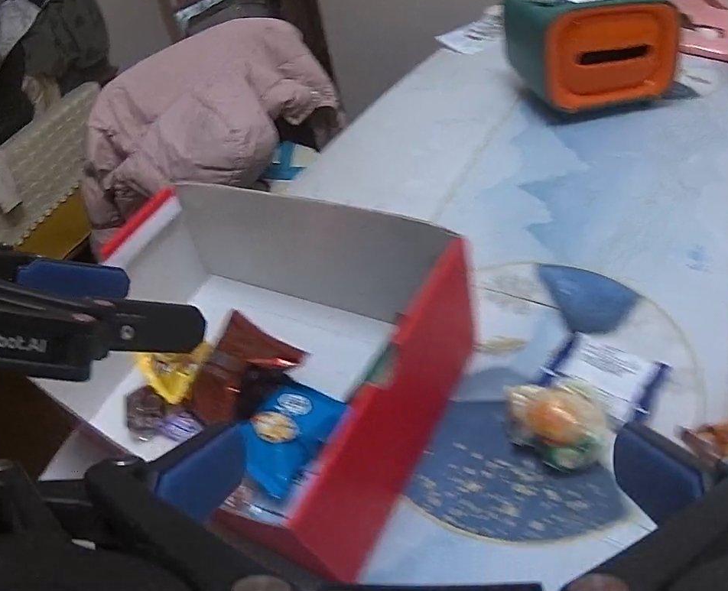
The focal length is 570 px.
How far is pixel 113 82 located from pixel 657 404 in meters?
1.137

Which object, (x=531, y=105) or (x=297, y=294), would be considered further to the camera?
(x=531, y=105)

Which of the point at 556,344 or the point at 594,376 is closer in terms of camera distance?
the point at 594,376

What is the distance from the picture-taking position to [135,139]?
1.054 meters

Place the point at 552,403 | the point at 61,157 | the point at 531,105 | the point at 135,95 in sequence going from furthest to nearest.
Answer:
the point at 61,157 > the point at 135,95 > the point at 531,105 > the point at 552,403

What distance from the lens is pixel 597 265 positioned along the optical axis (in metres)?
0.453

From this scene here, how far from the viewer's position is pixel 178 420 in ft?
1.358

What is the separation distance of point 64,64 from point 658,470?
205.4 centimetres

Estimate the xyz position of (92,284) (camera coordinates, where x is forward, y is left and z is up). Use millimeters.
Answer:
(239, 124, 5)

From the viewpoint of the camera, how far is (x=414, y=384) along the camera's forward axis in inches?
12.87

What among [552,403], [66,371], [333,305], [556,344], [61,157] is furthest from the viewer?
[61,157]

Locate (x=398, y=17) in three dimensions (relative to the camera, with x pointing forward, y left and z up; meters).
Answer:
(1.191, -0.066, 0.635)

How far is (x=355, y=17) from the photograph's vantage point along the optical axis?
1249 mm

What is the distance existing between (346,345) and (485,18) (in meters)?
0.723

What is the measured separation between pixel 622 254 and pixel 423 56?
938 mm

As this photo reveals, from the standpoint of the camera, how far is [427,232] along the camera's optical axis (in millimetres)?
366

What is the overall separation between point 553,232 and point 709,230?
0.495 feet

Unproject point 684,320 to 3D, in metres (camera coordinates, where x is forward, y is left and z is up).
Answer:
(0.391, -0.247, -0.020)

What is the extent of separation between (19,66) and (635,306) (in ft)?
6.668

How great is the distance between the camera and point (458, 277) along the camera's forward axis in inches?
13.88

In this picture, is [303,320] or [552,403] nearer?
[552,403]

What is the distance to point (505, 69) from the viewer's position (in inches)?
29.65

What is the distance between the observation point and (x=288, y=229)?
442 millimetres
